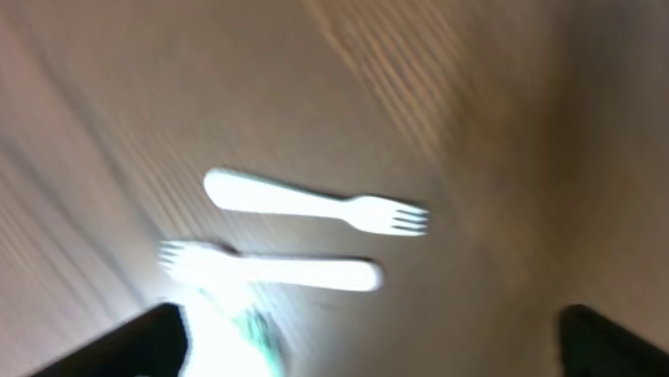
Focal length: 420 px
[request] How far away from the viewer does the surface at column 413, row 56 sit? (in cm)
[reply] That's 31.3 centimeters.
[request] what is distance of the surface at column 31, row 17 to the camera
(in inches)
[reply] I'd say 13.2 inches.
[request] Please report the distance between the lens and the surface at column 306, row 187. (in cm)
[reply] I'd estimate 32.0 centimeters.
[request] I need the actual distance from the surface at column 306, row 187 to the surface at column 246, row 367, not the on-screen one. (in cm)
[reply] Around 14.3 centimeters.
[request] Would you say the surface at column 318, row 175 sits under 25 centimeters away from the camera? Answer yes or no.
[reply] No
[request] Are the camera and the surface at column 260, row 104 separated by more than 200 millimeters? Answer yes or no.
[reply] Yes
